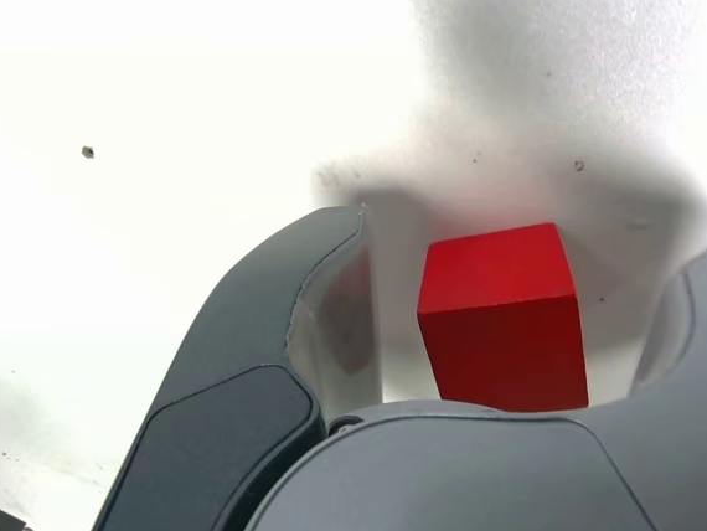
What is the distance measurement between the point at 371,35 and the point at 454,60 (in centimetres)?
2.4

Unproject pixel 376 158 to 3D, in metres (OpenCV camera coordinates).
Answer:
(0.007, -0.033, 0.148)

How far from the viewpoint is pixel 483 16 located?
0.401ft

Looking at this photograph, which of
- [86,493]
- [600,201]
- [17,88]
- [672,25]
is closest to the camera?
[672,25]

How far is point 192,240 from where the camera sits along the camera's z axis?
179 mm

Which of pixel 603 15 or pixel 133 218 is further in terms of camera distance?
pixel 133 218

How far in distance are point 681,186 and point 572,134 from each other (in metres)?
0.035

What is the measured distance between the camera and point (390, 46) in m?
0.131

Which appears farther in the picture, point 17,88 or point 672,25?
point 17,88

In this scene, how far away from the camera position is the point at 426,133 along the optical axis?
0.462 ft

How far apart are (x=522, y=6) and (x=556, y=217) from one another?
6.0 centimetres

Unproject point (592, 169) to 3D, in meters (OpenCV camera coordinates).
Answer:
(0.069, -0.028, 0.136)

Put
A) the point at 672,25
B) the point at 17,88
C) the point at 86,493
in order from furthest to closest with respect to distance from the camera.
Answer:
the point at 86,493
the point at 17,88
the point at 672,25

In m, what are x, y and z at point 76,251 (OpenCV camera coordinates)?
(-0.111, -0.006, 0.194)

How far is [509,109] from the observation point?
13.3 cm

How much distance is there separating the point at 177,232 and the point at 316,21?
9.1 centimetres

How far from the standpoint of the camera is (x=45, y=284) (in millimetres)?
208

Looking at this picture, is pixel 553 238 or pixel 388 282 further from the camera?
pixel 388 282

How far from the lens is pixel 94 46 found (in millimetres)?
149

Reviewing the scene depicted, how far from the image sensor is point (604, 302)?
0.157m

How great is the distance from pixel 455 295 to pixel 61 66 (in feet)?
0.469

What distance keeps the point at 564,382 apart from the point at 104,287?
177 millimetres

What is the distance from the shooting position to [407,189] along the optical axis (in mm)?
151
